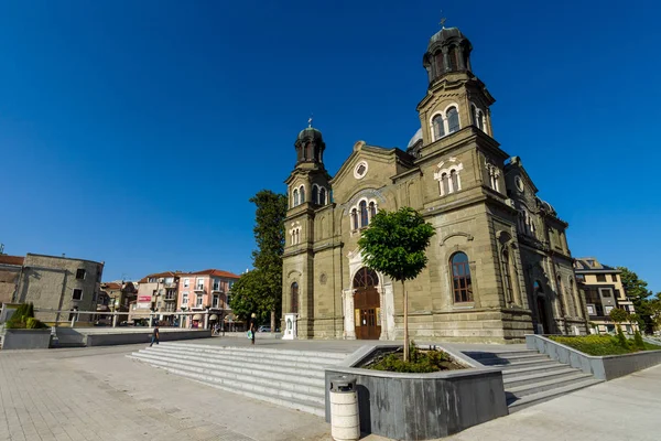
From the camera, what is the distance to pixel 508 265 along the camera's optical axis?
20000mm

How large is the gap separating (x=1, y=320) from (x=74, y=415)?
33.2 m

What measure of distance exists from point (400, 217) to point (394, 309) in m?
14.2

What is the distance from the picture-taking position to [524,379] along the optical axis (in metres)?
10.8

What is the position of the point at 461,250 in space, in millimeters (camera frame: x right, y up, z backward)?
(7716, -1791, -20094)

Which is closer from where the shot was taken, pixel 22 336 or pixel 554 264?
pixel 22 336

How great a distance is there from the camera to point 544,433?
267 inches

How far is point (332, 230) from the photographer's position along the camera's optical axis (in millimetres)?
29344

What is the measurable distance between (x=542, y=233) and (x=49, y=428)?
32229mm

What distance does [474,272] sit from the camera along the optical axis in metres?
19.2

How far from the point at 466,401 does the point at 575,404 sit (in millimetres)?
4563

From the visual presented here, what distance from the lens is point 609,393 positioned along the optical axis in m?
11.1

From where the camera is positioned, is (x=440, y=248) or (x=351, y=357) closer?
(x=351, y=357)

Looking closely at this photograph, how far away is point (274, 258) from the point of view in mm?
38500

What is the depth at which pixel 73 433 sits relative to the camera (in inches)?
273

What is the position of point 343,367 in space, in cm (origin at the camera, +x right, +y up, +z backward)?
(30, -345, -798)

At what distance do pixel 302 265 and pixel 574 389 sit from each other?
21.8m

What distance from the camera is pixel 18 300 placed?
1660 inches

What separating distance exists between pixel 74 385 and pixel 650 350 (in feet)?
94.5

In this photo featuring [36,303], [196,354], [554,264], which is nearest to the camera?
[196,354]

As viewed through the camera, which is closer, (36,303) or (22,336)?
(22,336)

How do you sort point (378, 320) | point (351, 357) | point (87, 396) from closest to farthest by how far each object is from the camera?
point (351, 357)
point (87, 396)
point (378, 320)

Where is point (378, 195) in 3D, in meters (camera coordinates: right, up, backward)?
(3.67, 1.90, -26.05)
